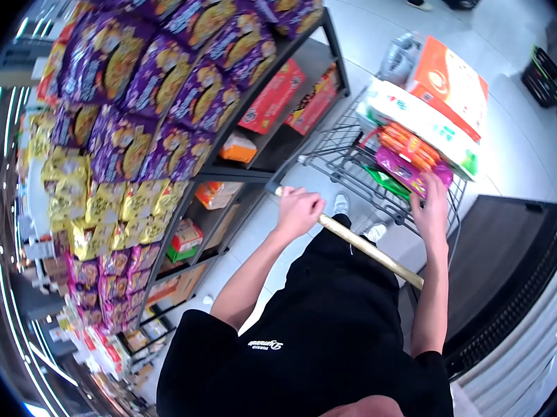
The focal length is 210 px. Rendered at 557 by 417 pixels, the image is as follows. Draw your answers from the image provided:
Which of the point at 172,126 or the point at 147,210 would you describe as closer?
the point at 172,126

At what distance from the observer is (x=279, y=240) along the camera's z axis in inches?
17.25

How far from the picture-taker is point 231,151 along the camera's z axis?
34.92 inches

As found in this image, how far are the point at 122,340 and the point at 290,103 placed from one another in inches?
127.90

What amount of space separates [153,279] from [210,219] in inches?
20.22

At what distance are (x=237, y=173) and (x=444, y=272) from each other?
2.764 ft

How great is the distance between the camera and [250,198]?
151.0 centimetres

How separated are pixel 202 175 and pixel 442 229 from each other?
78.6 centimetres

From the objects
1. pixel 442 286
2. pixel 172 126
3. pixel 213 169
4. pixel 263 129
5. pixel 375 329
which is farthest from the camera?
pixel 263 129

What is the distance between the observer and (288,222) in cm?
44.6

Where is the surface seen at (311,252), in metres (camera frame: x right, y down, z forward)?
(0.104, 0.139, 0.653)

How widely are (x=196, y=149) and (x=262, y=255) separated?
42.6 cm

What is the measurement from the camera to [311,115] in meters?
1.158

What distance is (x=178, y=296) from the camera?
1.843 metres

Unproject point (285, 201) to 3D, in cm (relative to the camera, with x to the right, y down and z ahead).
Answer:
(1.6, -1.6, 47.1)

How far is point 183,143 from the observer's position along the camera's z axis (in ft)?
1.896

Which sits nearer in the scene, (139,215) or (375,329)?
(375,329)

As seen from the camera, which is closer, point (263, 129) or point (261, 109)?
point (261, 109)

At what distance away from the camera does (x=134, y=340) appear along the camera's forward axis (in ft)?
6.339

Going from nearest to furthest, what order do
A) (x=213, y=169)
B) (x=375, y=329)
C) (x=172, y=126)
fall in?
1. (x=375, y=329)
2. (x=172, y=126)
3. (x=213, y=169)

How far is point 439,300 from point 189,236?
1228mm

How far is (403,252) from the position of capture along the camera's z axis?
115.6cm

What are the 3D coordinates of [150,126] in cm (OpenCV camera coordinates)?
(-32.9, -20.9, 44.5)
